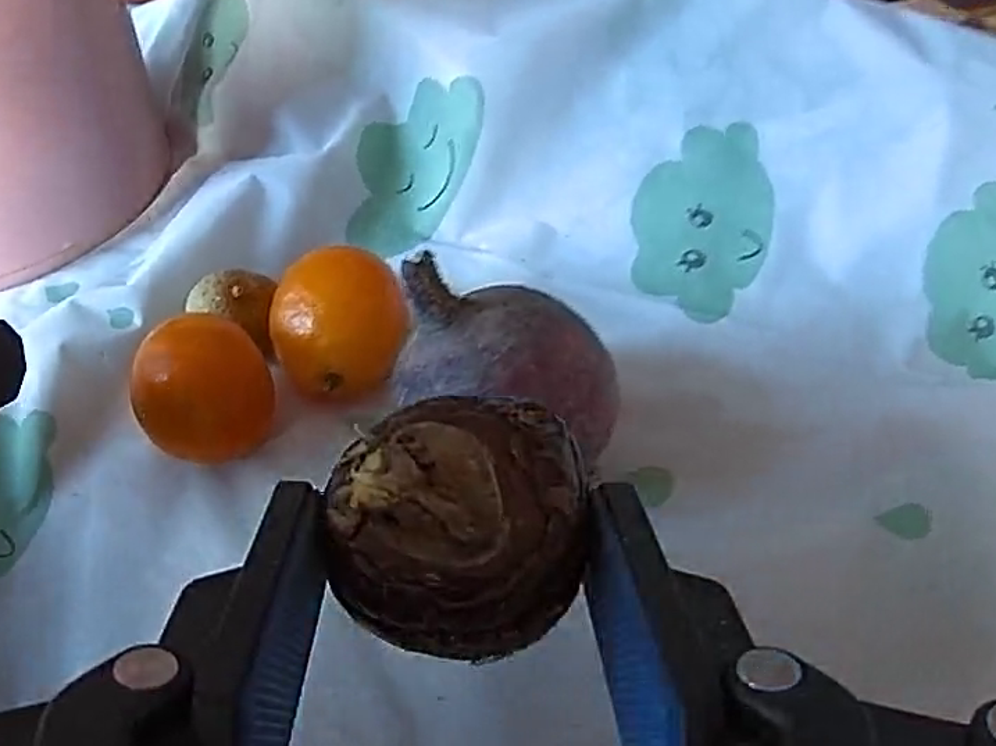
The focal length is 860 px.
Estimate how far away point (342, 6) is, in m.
0.296
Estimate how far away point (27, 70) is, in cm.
25.0
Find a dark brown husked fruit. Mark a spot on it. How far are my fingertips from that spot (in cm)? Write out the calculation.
Where the fingertips would meet: pixel (454, 521), depth ≈ 12.9 cm
Dark brown husked fruit: pixel (456, 529), depth ≈ 10.5 cm
Forward = object depth - fingertip depth = 10.5 - 12.9 = -2.4 cm
Right of the fingertips ≈ 0.0 cm
Down from the fingertips ≈ -0.6 cm
Total distance = sqrt(forward^2 + right^2 + down^2) = sqrt((-2.4)^2 + 0.0^2 + (-0.6)^2) = 2.5 cm
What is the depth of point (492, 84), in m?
0.271
